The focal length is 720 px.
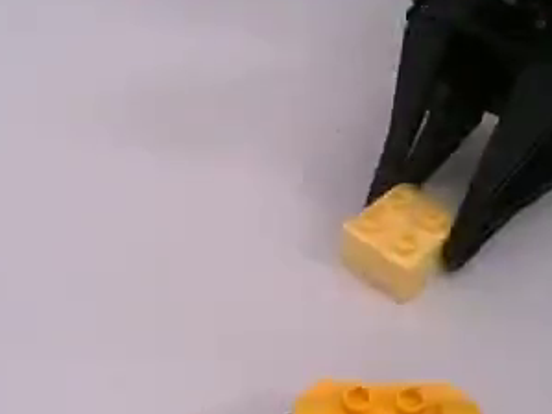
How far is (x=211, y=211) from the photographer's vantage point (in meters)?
0.309

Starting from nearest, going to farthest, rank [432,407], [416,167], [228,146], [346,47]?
[432,407] → [416,167] → [228,146] → [346,47]

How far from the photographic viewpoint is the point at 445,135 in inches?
11.92

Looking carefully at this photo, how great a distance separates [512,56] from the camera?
267mm

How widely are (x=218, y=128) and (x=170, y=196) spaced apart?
0.051m

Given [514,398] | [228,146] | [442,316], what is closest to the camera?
[514,398]

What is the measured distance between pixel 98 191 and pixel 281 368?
0.405 feet

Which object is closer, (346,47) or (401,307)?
(401,307)

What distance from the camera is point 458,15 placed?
0.272m

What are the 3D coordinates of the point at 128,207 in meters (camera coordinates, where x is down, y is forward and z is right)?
(0.001, 0.312, -0.063)

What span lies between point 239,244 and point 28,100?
0.496 ft

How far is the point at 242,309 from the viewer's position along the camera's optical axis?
27.0 cm

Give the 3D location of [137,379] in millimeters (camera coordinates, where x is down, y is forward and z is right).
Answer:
(60, 250, -48)

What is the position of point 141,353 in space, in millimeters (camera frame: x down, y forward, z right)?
(53, 258, -48)

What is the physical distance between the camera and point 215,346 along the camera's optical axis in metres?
0.259

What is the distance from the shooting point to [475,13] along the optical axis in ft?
0.881

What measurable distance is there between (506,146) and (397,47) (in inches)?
6.07

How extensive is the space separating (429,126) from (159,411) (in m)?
0.154

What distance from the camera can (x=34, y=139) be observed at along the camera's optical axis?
0.348 metres

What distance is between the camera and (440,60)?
0.276 m

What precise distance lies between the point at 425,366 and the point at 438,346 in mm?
10

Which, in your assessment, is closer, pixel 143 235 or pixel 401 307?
pixel 401 307
